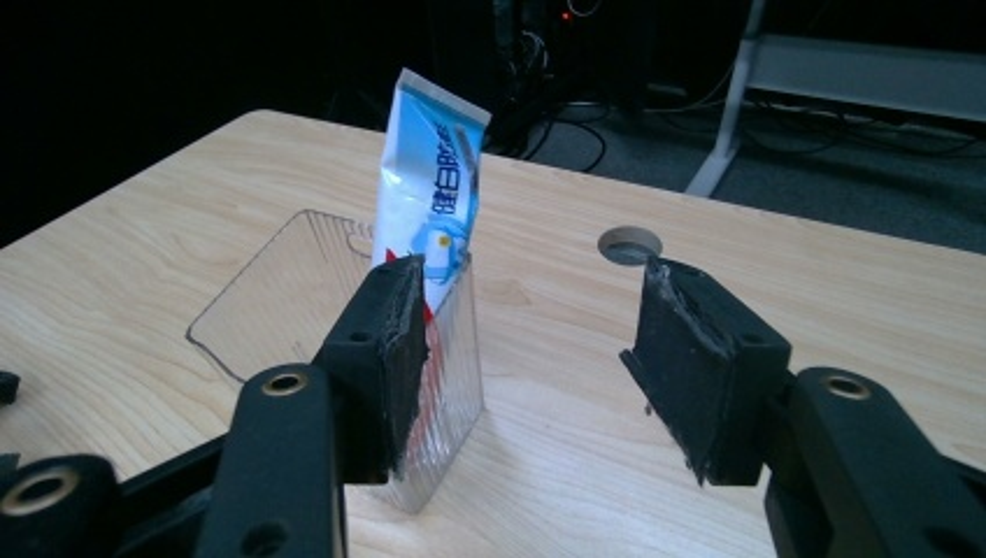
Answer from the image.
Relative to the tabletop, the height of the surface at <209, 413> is 0.0 cm.
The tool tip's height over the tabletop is 18.4 cm.
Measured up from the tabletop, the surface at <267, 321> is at 7.7 cm.
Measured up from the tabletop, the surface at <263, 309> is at 8.4 cm.
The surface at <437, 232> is 13.2 cm above the tabletop.
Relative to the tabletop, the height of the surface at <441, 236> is 13.0 cm.
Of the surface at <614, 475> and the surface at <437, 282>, the surface at <614, 475> is lower.
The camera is 26.6 cm above the tabletop.
